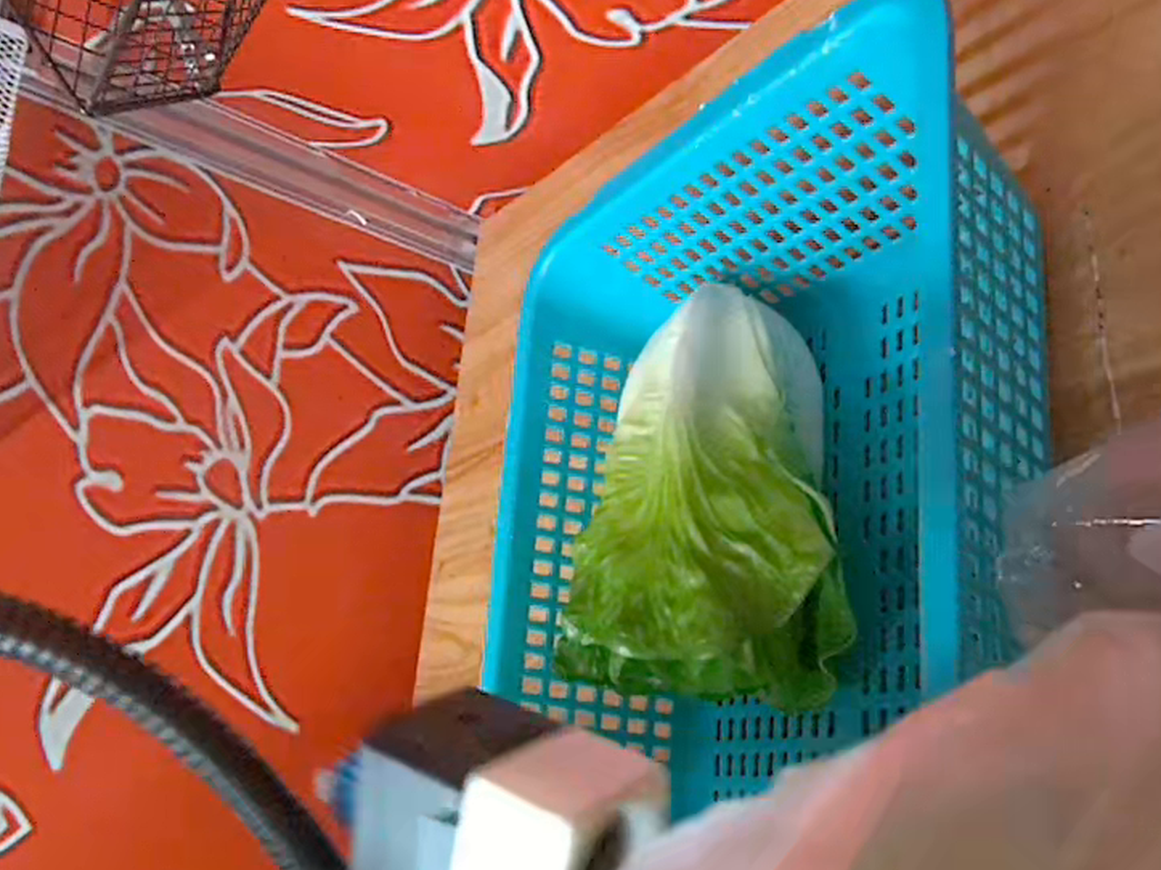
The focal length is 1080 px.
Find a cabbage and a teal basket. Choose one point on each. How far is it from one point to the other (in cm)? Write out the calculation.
Cabbage: pixel (707, 609), depth ≈ 41.8 cm
Teal basket: pixel (835, 193), depth ≈ 45.4 cm
Difference in the image plane ≈ 17.0 cm
Depth difference = 45.4 − 41.8 = 3.6 cm
Straight-line distance = √(difference in the image plane² + depth difference²) = √(17.0² + 3.6²) = 17.4 cm
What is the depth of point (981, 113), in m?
0.464
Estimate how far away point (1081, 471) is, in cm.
34.7
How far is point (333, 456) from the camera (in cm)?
87.1
